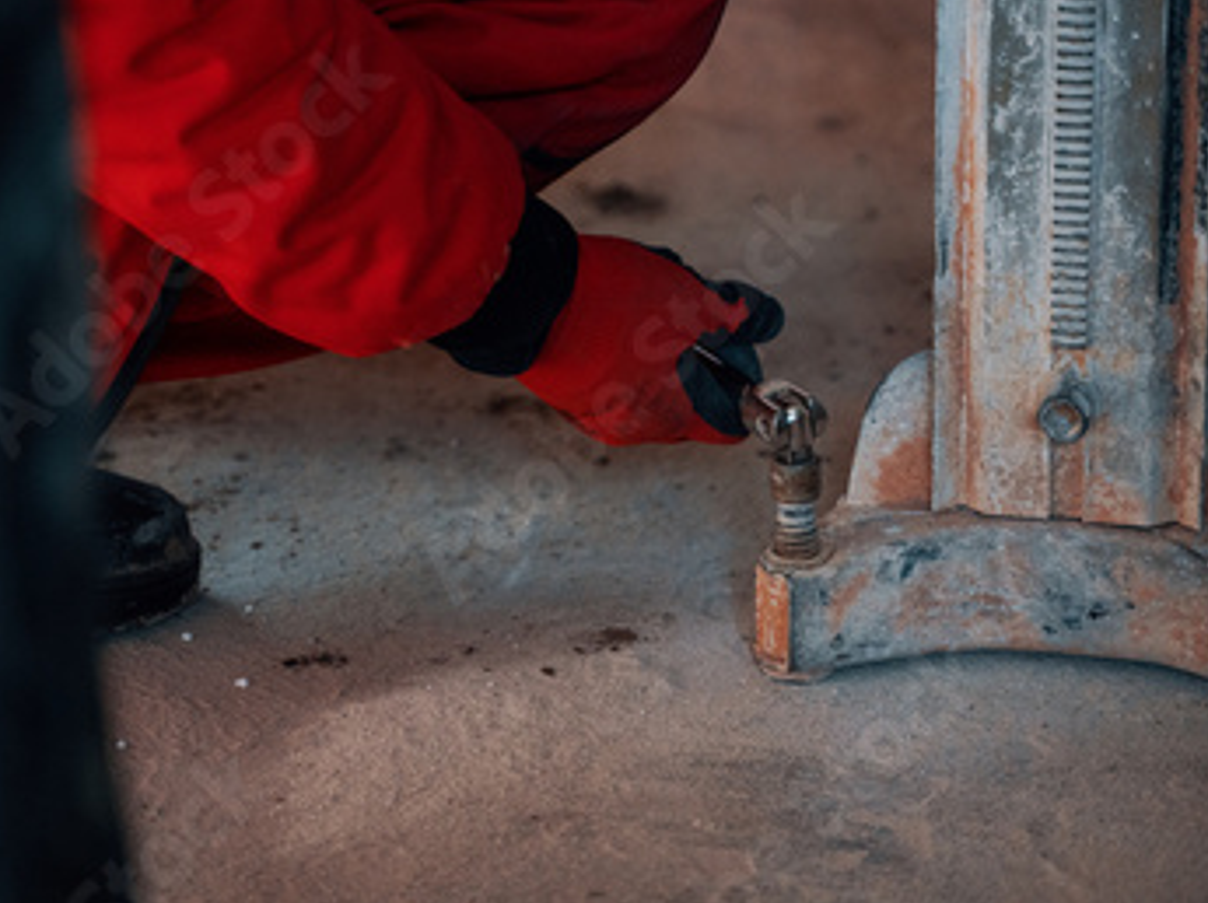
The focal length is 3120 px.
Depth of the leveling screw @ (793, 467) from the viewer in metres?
1.34 m from the camera.
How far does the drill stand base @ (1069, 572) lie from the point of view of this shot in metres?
I'd say 1.34 m.
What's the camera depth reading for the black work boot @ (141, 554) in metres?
I'd say 1.44 m.
